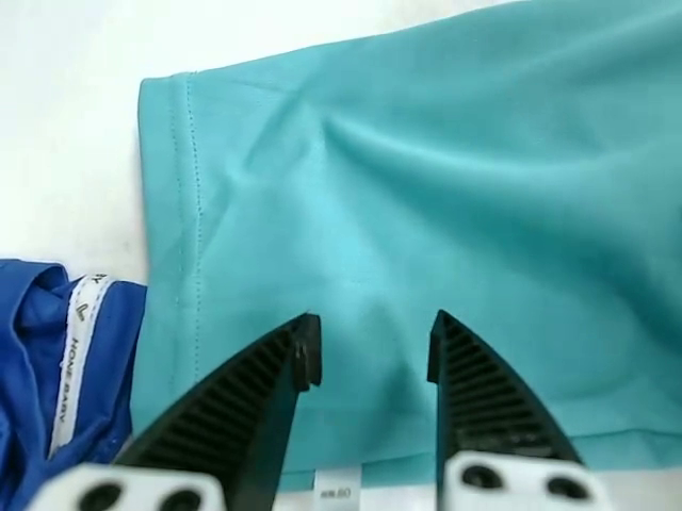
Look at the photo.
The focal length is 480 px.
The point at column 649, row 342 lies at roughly 142 mm from the camera.
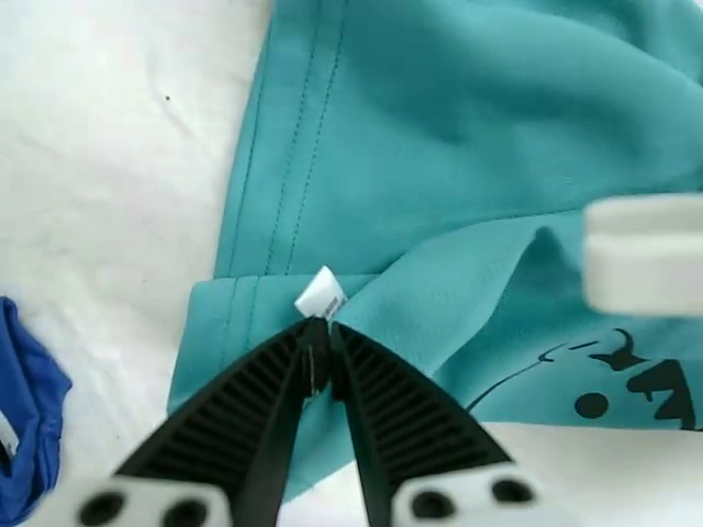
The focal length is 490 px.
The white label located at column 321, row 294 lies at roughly 168 mm from the camera.
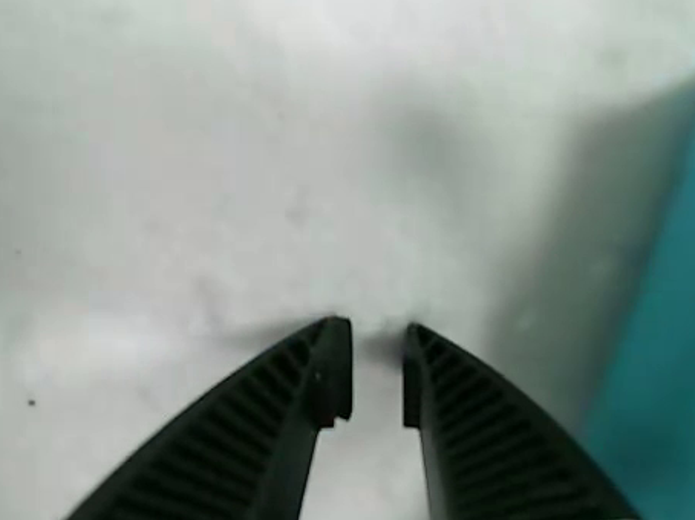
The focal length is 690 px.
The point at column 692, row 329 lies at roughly 122 mm from the camera.
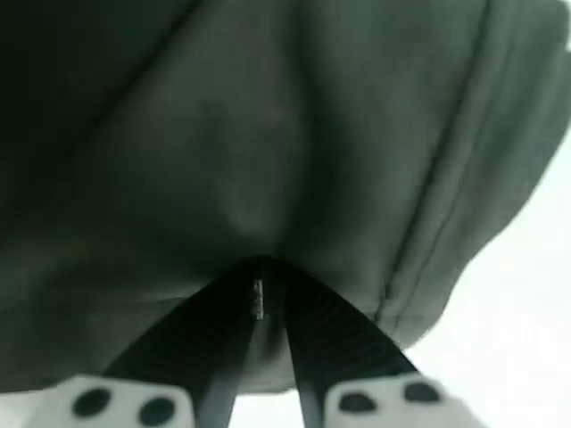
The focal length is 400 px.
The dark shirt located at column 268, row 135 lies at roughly 115 mm from the camera.
